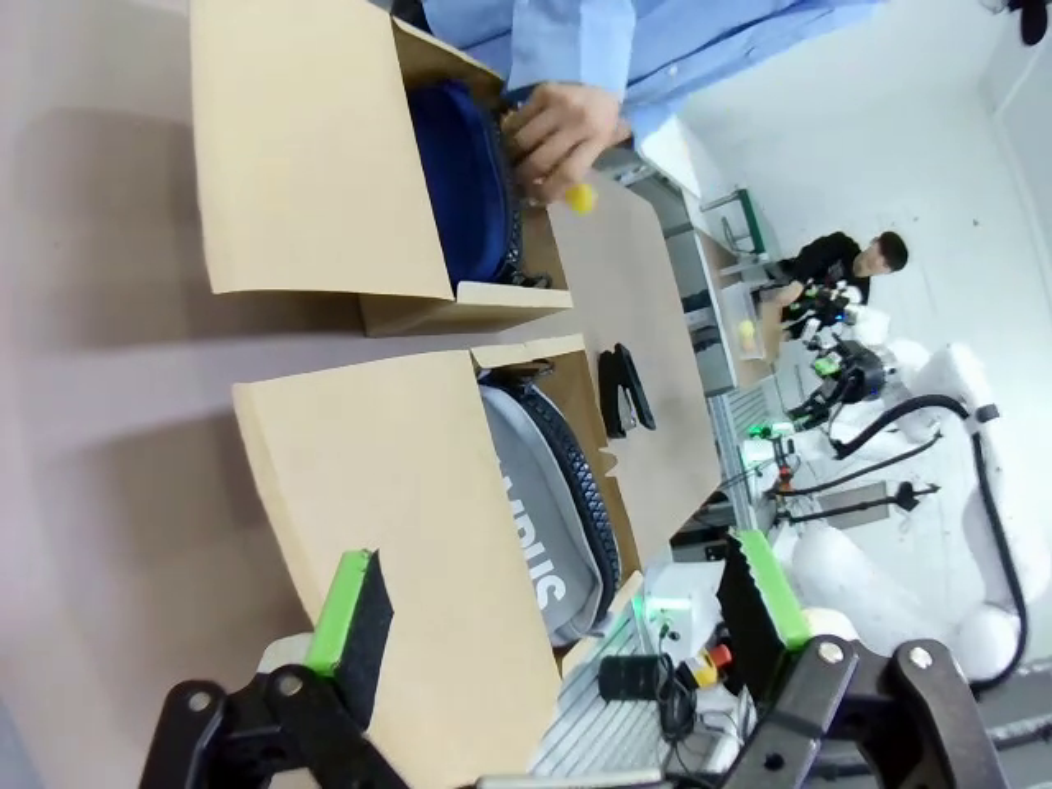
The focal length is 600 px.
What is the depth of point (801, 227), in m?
2.855
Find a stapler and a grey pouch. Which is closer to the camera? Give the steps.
Stapler: at (623, 388), depth: about 77.7 cm
Grey pouch: at (549, 510), depth: about 41.7 cm
Depths: 41.7 < 77.7
Closer to the camera: grey pouch
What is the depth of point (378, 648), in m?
0.122
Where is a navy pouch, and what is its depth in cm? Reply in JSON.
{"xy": [470, 183], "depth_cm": 45.1}
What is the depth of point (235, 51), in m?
0.234
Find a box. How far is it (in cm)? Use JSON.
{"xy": [314, 148], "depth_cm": 28.8}
